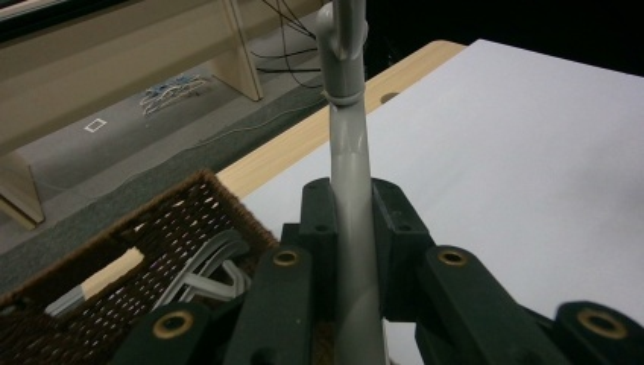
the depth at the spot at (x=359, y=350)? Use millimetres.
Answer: About 80 millimetres
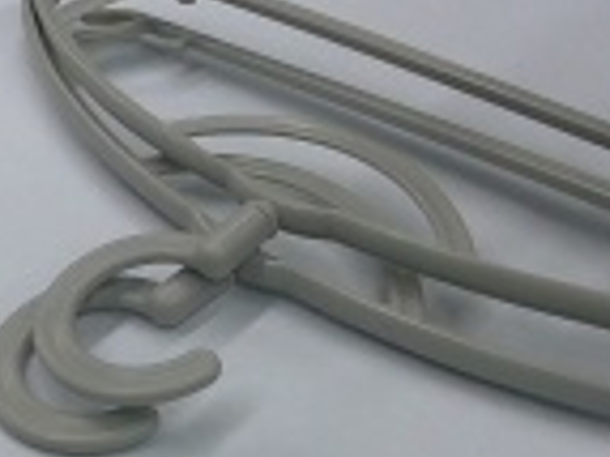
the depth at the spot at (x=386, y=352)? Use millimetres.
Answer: About 271 millimetres
